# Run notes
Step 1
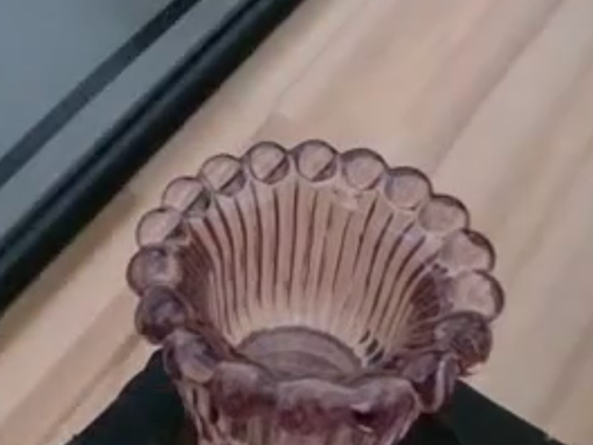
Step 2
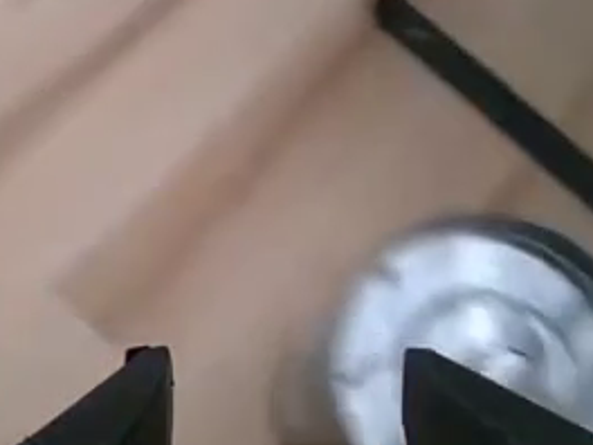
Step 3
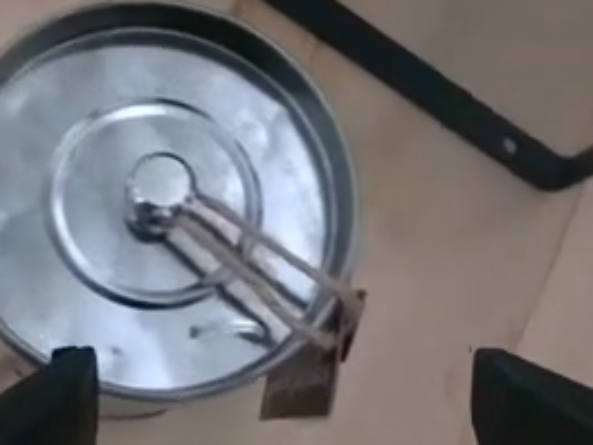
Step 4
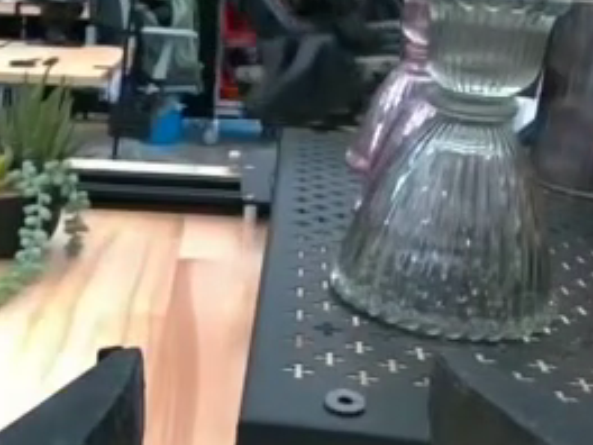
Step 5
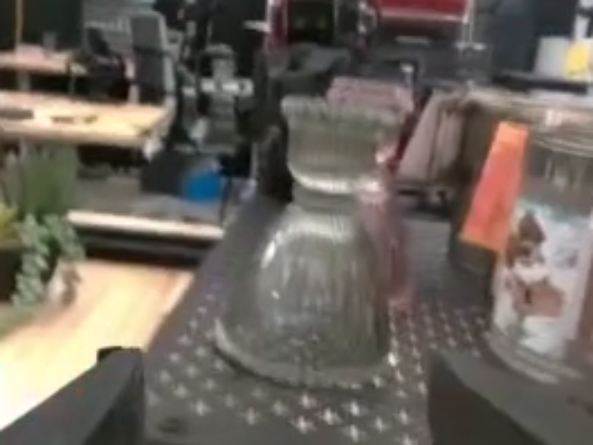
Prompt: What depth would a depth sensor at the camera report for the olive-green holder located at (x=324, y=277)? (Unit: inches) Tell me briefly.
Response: About 9.8 inches from the camera.

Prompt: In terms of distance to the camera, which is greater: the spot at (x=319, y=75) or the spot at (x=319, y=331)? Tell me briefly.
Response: The more distant is the spot at (x=319, y=75).

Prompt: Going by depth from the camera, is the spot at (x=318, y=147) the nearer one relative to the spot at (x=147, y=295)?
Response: Yes

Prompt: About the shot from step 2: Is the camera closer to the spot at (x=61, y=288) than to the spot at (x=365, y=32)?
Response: Yes

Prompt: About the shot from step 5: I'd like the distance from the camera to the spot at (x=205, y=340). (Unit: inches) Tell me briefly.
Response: The spot at (x=205, y=340) sits about 10.5 inches away.

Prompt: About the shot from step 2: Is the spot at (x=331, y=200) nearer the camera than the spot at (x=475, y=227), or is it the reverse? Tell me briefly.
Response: That's the spot at (x=475, y=227).

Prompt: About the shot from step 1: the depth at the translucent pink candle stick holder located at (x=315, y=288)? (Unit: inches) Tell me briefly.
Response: Maybe 4.1 inches.

